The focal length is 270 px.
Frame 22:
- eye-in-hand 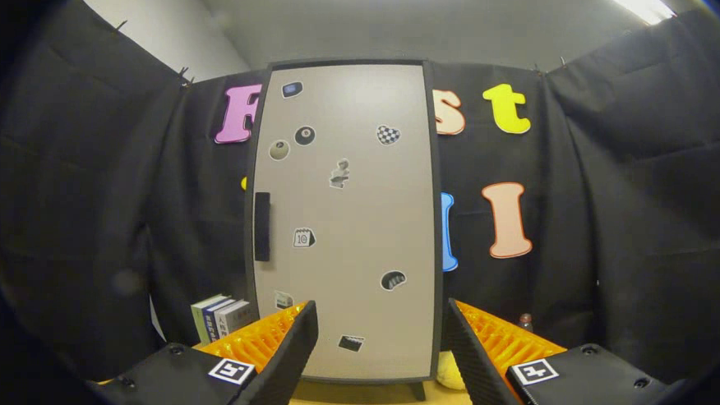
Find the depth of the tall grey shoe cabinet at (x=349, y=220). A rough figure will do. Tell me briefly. Roughly 0.48 m.
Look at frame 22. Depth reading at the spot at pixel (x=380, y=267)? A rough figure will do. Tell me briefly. It's roughly 0.47 m from the lens.
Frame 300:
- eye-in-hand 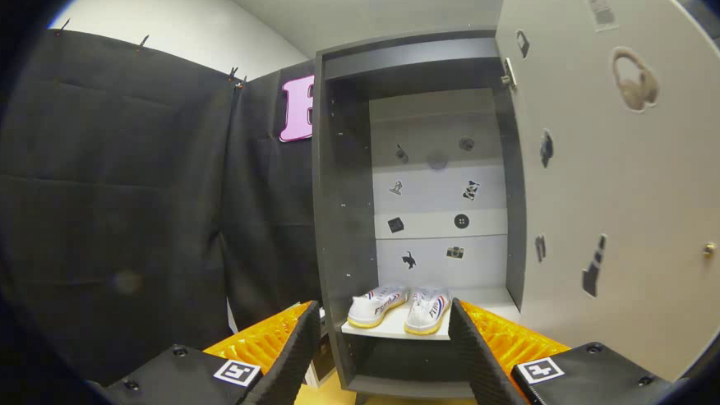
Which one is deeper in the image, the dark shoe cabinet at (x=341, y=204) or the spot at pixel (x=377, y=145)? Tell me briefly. Looks like the spot at pixel (x=377, y=145).
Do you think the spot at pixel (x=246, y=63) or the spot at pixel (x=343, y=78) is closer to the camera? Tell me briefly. That's the spot at pixel (x=343, y=78).
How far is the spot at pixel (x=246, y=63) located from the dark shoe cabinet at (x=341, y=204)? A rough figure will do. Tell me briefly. Just about 1.65 m.
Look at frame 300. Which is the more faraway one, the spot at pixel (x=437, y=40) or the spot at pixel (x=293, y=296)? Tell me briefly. I think the spot at pixel (x=293, y=296).
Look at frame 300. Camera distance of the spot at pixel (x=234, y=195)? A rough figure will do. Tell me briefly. Roughly 0.99 m from the viewpoint.
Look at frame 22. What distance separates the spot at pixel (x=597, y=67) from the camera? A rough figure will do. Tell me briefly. It's 0.61 m away.
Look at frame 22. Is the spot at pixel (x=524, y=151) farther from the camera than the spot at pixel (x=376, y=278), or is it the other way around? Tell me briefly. That's the spot at pixel (x=524, y=151).
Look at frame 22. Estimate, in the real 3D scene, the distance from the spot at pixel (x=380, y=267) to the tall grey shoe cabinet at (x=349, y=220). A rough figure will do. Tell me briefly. About 0.11 m apart.
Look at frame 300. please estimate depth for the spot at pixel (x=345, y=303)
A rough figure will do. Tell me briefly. It's 0.48 m away.
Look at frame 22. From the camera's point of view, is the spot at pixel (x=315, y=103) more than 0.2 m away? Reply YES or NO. YES.
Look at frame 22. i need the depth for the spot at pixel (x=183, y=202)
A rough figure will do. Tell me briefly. The depth is 0.99 m.
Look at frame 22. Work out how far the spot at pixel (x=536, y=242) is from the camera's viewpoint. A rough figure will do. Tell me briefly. I'd estimate 0.90 m.
